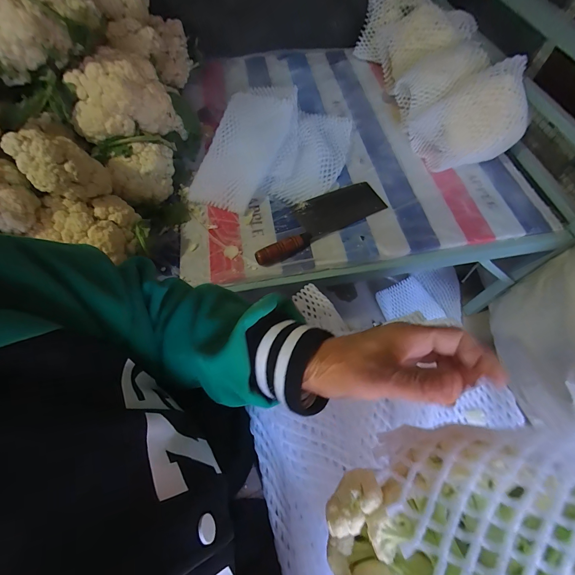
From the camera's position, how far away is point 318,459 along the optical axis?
1.066 ft

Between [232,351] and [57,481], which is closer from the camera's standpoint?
[57,481]

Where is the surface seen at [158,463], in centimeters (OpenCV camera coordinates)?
(-8.7, 11.8, 20.5)

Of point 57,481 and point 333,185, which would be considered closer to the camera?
point 57,481

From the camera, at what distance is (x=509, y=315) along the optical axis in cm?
76.1

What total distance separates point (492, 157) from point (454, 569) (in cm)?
76.4

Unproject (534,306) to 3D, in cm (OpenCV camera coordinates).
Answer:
(54.7, 4.2, 67.5)

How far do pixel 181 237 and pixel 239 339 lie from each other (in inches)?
15.39

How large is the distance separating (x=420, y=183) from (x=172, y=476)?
0.659 meters

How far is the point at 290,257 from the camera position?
54.1 cm

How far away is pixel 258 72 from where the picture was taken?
0.854m

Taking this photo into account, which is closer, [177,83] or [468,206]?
[468,206]

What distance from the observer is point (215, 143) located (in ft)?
2.095

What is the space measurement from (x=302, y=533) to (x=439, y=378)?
251 mm

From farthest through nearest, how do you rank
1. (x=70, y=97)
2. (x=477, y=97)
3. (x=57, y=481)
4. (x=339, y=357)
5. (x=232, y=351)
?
(x=477, y=97), (x=70, y=97), (x=232, y=351), (x=339, y=357), (x=57, y=481)

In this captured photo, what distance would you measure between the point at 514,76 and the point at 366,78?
0.362 metres

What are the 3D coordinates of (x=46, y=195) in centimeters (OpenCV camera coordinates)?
(-35.9, -13.6, 45.3)

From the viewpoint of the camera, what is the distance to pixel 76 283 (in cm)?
21.2

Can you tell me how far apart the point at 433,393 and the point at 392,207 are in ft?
1.646

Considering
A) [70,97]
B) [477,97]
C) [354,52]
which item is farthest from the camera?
[354,52]

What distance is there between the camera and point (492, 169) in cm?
67.9

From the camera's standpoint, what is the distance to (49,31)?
436 mm

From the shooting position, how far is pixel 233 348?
0.791ft
